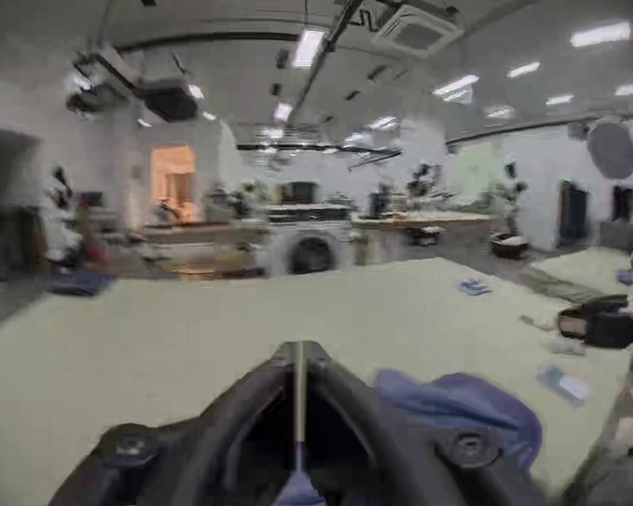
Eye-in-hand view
**Question:** Checking: how far is the spot at <86, 230> from my camera right now? [cm]
**Answer:** 306

**Question:** Depth reading at the spot at <183, 270>? [cm]
**Answer:** 164

**Question:** How far does the camera sit from the spot at <210, 121>? [cm]
**Answer:** 548

**Question:** Tell me which of the spot at <96, 138> and the spot at <407, 267> is more distant from the lens.
**Answer:** spot at <96, 138>

